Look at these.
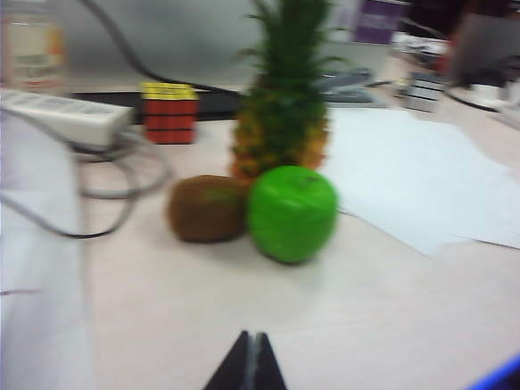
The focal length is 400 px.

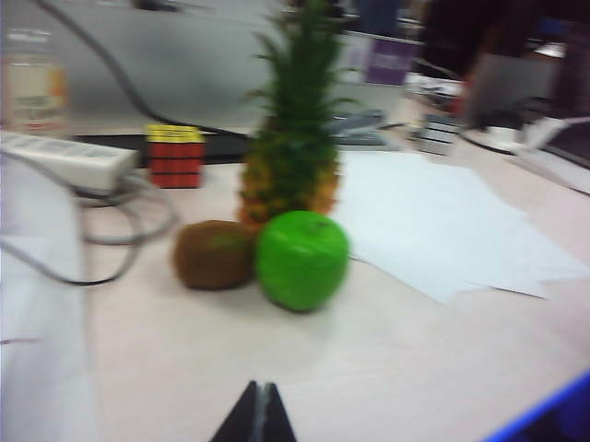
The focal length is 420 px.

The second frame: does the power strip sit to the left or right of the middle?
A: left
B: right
A
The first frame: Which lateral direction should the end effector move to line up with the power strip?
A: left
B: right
A
